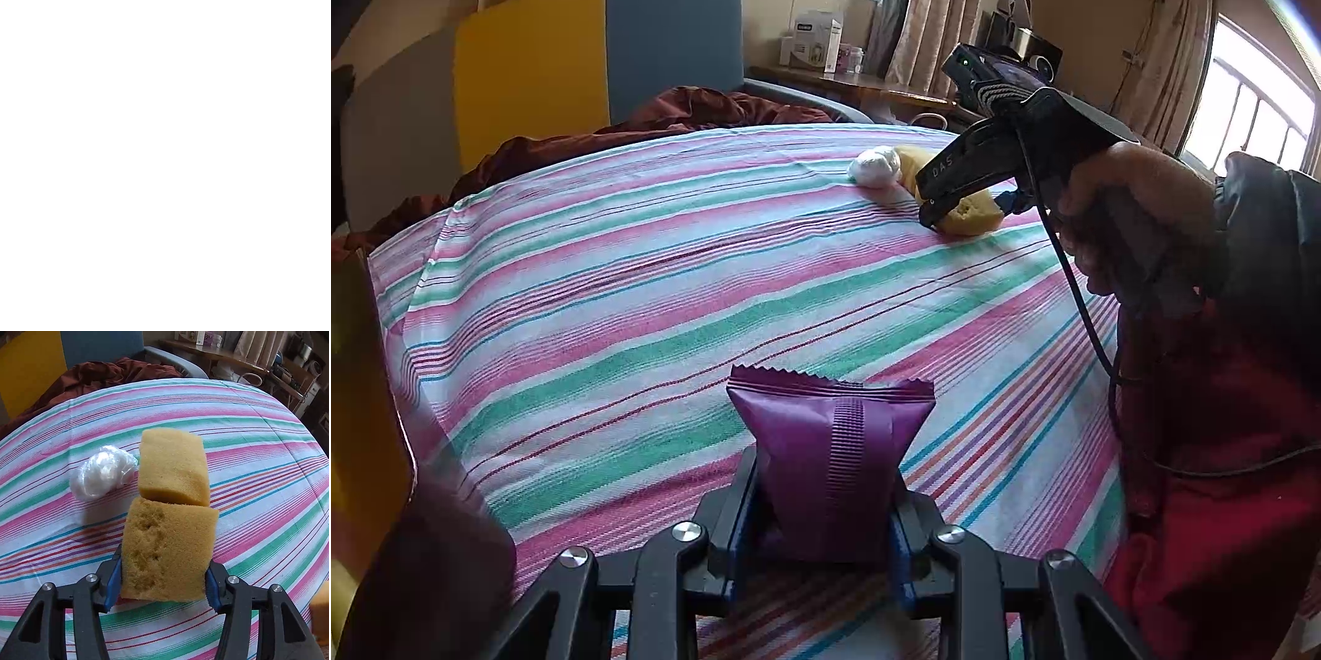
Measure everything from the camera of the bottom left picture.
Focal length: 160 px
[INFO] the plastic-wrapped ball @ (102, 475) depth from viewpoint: 10.5 centimetres
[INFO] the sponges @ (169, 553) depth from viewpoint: 8.9 centimetres
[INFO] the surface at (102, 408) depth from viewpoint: 19.9 centimetres
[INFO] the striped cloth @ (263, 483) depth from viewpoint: 15.8 centimetres
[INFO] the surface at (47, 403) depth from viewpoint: 22.4 centimetres
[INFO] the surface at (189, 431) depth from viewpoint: 18.3 centimetres
